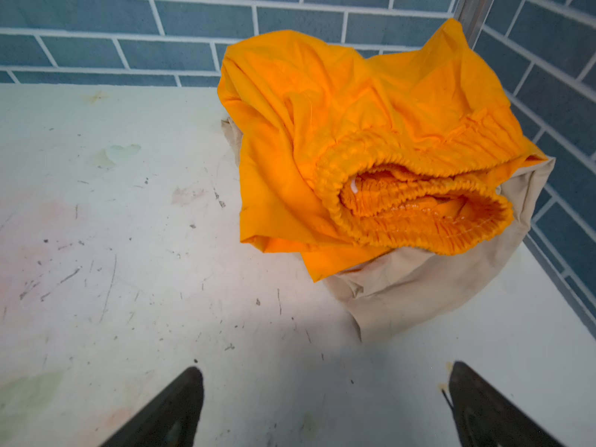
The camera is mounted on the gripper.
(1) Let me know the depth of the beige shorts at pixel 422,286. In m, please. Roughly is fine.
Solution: 0.19 meters
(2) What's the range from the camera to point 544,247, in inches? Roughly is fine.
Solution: 10 inches
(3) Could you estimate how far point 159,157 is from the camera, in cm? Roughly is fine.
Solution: 29 centimeters
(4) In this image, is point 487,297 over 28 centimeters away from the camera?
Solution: no
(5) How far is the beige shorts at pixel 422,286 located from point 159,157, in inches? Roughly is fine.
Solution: 11 inches
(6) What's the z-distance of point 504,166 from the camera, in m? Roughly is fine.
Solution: 0.20 meters
